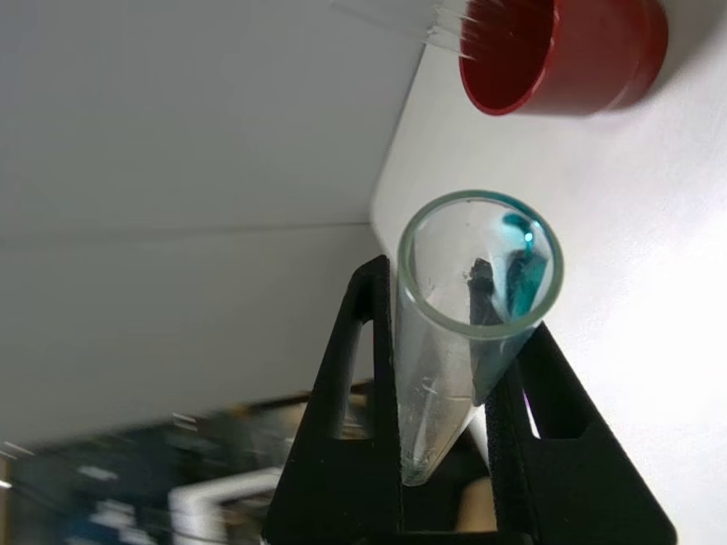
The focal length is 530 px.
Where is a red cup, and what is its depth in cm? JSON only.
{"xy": [566, 54], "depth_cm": 26.1}
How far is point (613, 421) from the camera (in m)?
0.360
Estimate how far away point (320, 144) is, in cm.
57.2
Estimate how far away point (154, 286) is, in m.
0.633
